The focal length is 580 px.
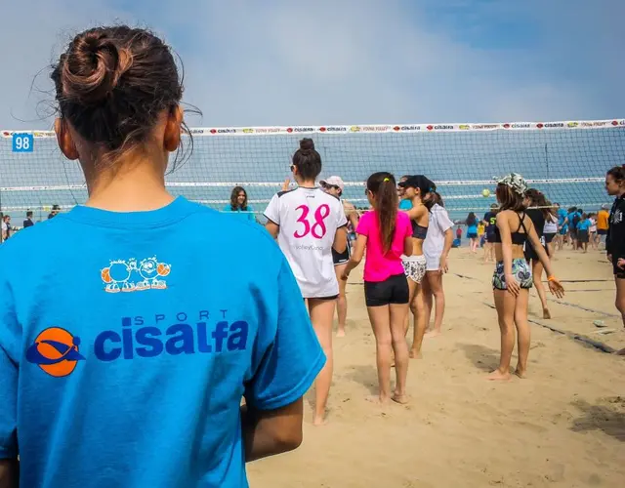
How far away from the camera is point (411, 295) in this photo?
235 inches

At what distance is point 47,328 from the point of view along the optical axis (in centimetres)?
98

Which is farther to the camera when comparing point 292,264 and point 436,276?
point 436,276

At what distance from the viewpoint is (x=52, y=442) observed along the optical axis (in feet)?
3.36

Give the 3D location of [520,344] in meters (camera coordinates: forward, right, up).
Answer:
(5.55, 1.98, -0.95)

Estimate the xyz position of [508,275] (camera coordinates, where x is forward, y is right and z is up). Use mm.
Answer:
(5215, 1747, -283)

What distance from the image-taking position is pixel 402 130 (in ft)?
28.6

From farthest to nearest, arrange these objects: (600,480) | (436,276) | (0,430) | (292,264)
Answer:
(436,276) → (292,264) → (600,480) → (0,430)

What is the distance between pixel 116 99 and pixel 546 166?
1118cm

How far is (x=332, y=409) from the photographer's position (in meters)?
4.84

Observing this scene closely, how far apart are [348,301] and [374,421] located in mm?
5904

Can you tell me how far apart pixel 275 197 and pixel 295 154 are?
1.16 feet

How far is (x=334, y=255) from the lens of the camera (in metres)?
7.15

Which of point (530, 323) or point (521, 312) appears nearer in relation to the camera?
point (521, 312)

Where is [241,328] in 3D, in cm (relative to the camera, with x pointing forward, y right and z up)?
(109, -13, -16)

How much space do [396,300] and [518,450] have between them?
1.45 m

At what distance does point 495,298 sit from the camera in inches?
217

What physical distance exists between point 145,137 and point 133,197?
0.41ft

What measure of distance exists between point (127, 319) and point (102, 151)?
13.7 inches

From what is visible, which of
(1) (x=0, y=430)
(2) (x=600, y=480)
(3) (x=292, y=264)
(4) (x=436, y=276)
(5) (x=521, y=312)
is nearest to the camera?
(1) (x=0, y=430)

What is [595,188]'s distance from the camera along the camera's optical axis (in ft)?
41.3

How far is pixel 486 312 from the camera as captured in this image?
8.93m

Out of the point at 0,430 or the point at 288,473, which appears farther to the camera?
the point at 288,473
